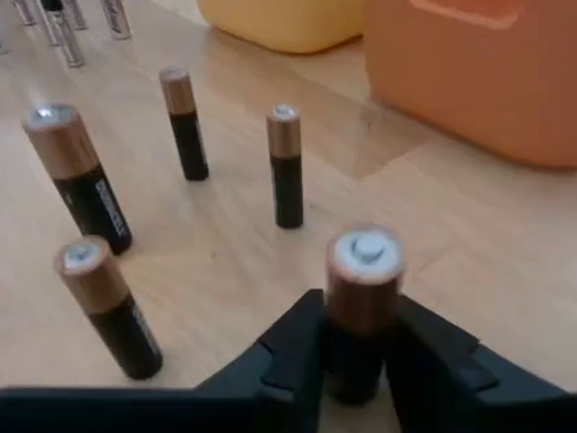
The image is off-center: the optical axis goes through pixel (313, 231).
Relative to the camera, where is the copper-topped battery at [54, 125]? Axes are x right, y down, z forward; units are millimetres.
Answer:
(-67, -27, 104)
